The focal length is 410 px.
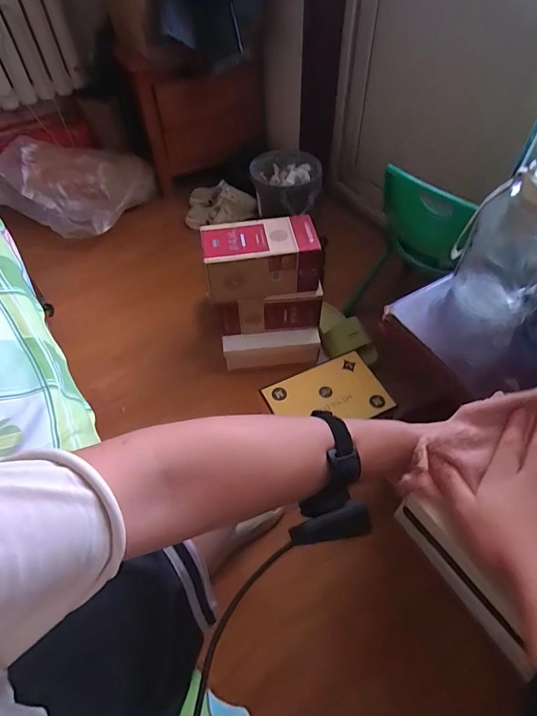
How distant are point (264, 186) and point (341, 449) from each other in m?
1.122

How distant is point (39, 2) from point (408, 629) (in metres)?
1.656

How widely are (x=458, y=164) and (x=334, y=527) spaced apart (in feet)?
5.662

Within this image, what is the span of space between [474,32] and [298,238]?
99.7 cm

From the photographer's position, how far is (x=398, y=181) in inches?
37.54

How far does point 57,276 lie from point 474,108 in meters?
1.621

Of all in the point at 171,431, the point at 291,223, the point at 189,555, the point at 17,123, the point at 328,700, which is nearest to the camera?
the point at 171,431

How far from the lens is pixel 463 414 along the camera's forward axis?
0.419 meters

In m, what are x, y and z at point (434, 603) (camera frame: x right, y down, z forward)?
(0.322, 0.476, 0.800)

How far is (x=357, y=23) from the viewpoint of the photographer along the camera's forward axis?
127.1cm

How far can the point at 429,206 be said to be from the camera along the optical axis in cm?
100.8

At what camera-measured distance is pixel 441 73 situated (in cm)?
140.5

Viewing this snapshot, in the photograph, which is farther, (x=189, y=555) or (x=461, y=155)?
(x=461, y=155)

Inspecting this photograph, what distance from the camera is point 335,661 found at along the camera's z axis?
2.558 feet

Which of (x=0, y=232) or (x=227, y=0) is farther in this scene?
(x=227, y=0)

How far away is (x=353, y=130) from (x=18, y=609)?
170.1 centimetres

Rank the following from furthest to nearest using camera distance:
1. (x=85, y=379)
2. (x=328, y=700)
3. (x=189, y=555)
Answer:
(x=85, y=379)
(x=328, y=700)
(x=189, y=555)

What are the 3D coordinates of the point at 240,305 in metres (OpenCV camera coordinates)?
(-0.073, -0.135, 1.069)

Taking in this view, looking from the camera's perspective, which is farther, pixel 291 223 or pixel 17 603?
pixel 291 223

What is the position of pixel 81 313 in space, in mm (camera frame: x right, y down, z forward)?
(-573, -138, 1266)

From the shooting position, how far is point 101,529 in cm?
23.2

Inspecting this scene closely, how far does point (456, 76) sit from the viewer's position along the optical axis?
1.397 meters

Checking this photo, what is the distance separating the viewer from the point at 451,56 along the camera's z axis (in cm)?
135.1
